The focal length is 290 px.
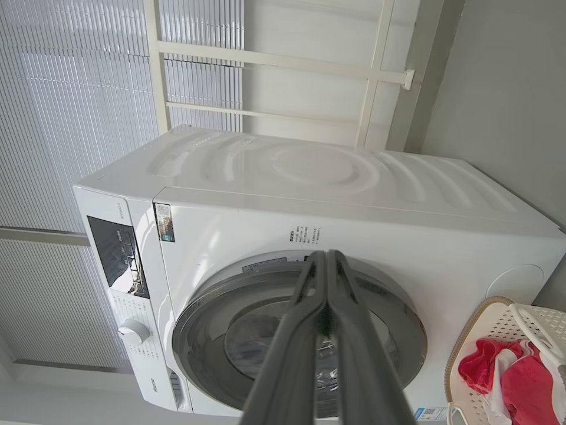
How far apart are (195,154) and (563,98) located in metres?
0.745

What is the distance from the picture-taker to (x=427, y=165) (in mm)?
737

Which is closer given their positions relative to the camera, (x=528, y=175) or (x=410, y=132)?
(x=528, y=175)

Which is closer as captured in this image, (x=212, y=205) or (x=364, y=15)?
(x=212, y=205)

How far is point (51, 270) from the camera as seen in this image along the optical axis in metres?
1.891

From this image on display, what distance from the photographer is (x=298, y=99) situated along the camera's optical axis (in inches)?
54.63

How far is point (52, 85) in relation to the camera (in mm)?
1434

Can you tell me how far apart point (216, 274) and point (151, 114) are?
3.929 feet

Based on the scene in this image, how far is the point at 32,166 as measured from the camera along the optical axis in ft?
5.289

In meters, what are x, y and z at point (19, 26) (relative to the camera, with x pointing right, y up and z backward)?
(-1.121, 0.789, -1.346)

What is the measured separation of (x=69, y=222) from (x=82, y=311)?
69.1cm

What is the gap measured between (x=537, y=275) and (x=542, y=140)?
0.955ft

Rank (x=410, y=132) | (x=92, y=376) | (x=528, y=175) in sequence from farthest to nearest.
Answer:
(x=92, y=376), (x=410, y=132), (x=528, y=175)

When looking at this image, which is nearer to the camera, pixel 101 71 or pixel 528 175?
pixel 528 175

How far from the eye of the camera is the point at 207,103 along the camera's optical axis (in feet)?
4.614

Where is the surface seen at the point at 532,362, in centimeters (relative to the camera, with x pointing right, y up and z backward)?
(41.5, -24.9, -41.5)

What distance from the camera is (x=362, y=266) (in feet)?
1.497

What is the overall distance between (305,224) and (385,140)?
1108 millimetres

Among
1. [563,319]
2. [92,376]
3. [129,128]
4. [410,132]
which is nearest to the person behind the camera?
[563,319]

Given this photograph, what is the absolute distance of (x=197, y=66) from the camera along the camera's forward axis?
4.401ft

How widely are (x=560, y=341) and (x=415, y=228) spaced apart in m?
0.251

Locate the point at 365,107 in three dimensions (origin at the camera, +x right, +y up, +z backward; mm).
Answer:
(346, 446, -1236)

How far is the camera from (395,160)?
2.458ft
